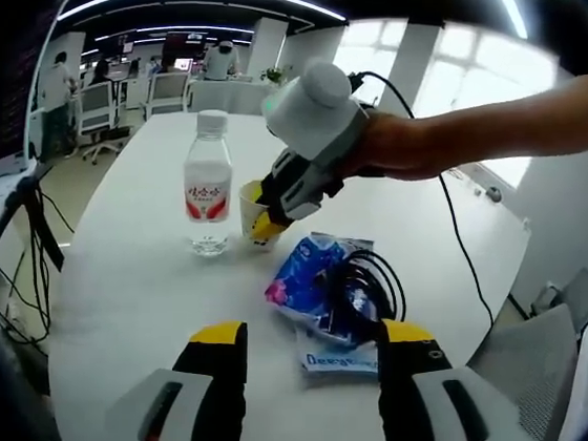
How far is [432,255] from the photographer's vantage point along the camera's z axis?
1.271 feet

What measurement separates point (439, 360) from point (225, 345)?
9.1 centimetres

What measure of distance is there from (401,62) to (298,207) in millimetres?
3566

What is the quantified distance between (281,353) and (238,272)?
0.372 feet

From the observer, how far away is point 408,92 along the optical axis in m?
2.44

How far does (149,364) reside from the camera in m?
0.14

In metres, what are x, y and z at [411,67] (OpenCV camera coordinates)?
(1.607, -2.225, 2.284)

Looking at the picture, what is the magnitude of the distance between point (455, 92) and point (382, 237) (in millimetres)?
2852

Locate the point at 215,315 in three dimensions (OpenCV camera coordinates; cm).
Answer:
(-8.5, 10.0, 21.1)

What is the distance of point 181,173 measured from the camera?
423mm

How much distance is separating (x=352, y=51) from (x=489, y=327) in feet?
15.62

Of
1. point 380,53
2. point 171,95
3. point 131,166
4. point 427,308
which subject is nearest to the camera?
point 427,308

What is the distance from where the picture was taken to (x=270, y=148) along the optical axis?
64.6cm

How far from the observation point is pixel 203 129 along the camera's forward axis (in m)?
0.19

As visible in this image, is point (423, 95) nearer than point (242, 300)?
No

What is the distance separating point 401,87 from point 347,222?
3.21 m

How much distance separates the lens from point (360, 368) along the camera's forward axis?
0.554 feet

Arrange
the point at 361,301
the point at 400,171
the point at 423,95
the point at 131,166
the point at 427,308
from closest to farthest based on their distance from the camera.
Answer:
the point at 400,171, the point at 361,301, the point at 427,308, the point at 131,166, the point at 423,95

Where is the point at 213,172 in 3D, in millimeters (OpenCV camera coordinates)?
(-80, -48, 208)

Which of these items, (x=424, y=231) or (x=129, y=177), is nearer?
(x=129, y=177)

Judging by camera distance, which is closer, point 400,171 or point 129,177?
point 400,171

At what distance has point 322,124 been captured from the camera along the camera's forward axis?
6.01 inches

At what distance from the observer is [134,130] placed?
256.3 cm
